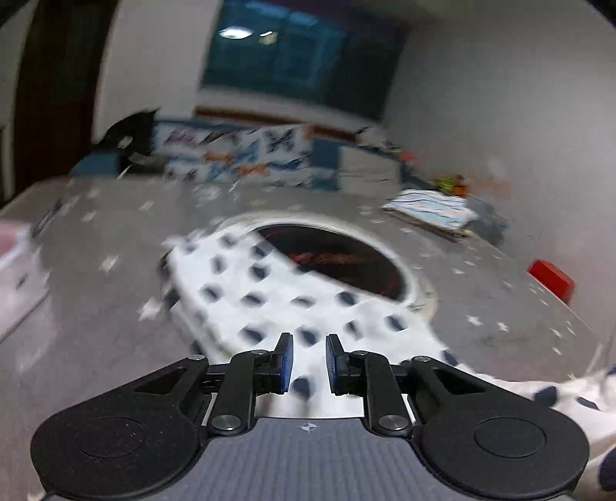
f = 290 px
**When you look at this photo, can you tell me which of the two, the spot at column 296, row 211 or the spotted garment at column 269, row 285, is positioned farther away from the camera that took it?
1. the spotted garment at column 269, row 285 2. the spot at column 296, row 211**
2

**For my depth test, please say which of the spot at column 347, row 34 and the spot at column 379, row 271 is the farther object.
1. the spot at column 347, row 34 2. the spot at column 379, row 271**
1

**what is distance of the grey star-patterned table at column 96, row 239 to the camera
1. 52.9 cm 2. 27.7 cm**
2

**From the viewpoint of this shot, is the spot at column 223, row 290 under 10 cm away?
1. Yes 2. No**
2

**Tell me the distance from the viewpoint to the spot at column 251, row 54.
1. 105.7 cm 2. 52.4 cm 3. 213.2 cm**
3

